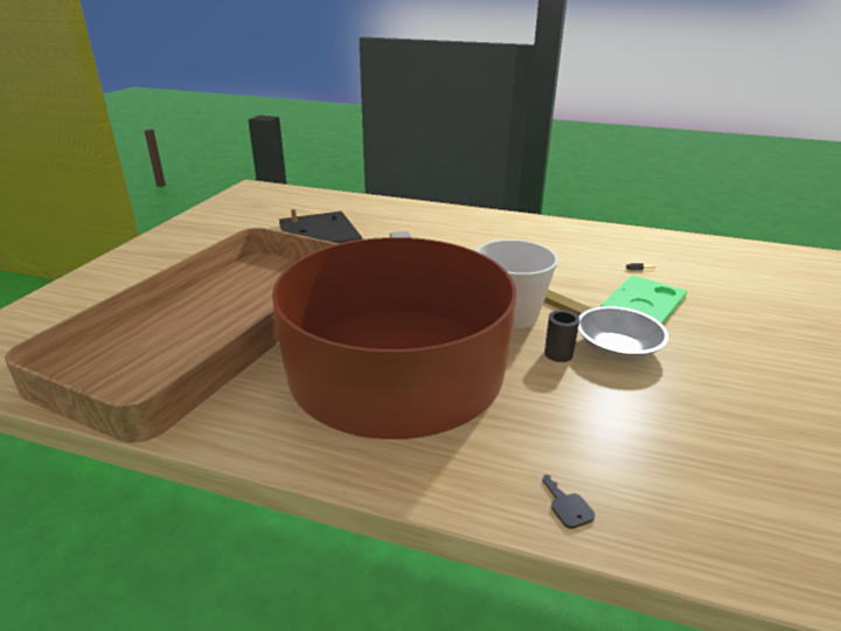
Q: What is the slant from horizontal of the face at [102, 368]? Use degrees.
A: 0
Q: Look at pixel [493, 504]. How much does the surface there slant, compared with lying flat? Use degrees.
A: 0
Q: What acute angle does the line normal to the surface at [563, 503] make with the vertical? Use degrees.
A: 1
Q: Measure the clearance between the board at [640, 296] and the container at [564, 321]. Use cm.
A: 10
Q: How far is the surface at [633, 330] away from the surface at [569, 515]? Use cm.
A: 28
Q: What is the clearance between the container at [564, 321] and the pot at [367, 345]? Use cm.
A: 4
